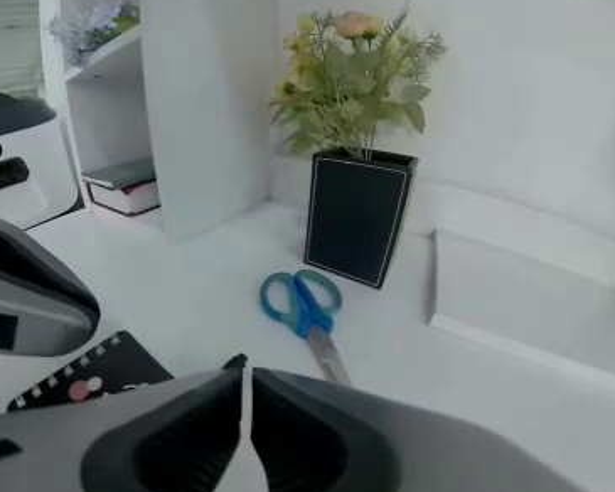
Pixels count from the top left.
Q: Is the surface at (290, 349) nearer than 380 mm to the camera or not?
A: yes
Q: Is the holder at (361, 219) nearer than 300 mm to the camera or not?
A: yes
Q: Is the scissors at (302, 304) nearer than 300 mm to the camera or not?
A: yes
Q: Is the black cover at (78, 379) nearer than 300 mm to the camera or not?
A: yes
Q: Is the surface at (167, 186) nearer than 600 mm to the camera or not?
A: yes
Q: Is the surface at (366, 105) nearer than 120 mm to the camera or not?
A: no
